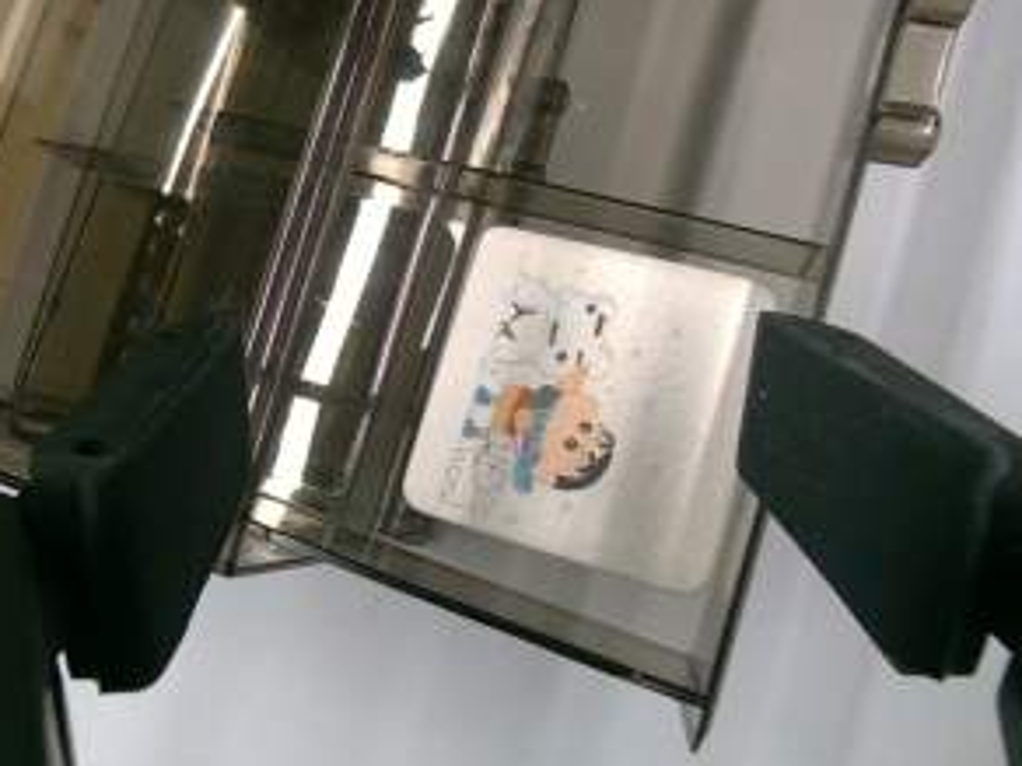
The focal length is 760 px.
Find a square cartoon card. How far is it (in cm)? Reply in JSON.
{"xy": [575, 452], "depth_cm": 13.8}
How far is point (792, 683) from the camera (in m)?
0.183
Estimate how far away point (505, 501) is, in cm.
13.9
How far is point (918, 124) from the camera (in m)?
0.122
